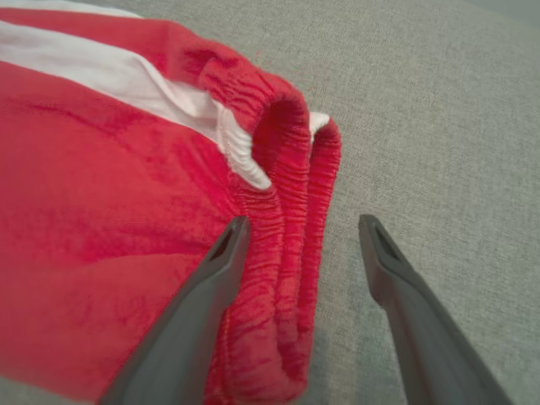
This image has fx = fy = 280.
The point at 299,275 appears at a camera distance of 10.8 centimeters.
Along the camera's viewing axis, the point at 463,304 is 11.1 centimeters out.
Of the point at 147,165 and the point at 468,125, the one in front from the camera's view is the point at 147,165.
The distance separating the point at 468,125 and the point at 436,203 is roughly 5.9 centimeters.
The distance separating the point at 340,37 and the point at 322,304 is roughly 15.9 centimeters.
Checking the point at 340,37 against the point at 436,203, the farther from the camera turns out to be the point at 340,37.
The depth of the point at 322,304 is 11.1 centimeters.
